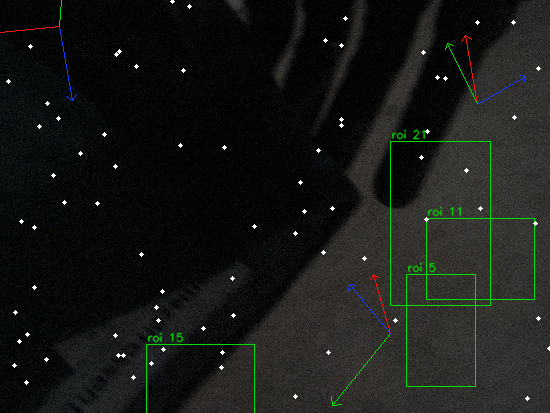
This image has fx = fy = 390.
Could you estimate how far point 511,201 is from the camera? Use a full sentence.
By my estimate, point 511,201 is 69 centimeters from the camera.
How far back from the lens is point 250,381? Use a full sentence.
The range from the camera to point 250,381 is 63 centimeters.
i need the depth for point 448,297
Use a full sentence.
Point 448,297 is at a depth of 64 centimeters.
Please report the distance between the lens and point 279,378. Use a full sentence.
Point 279,378 lies at roughly 63 centimeters from the camera.
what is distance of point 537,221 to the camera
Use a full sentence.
Point 537,221 sits 67 centimeters from the camera.
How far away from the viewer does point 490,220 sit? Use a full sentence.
The camera sees point 490,220 at a depth of 68 centimeters.
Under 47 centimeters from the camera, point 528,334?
No
